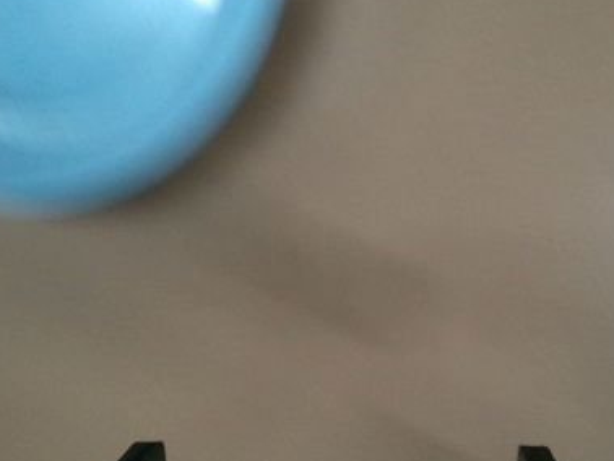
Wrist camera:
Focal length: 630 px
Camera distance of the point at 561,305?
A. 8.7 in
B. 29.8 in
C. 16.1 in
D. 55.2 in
A. 8.7 in
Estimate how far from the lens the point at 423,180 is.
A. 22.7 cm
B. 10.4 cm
A. 22.7 cm
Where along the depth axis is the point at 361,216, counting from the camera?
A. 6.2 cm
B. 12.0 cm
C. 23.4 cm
C. 23.4 cm
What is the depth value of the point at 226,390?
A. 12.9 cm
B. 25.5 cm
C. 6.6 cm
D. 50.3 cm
B. 25.5 cm
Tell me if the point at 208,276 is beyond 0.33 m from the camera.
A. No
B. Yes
A. No
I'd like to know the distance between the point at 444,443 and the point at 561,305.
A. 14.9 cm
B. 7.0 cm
B. 7.0 cm
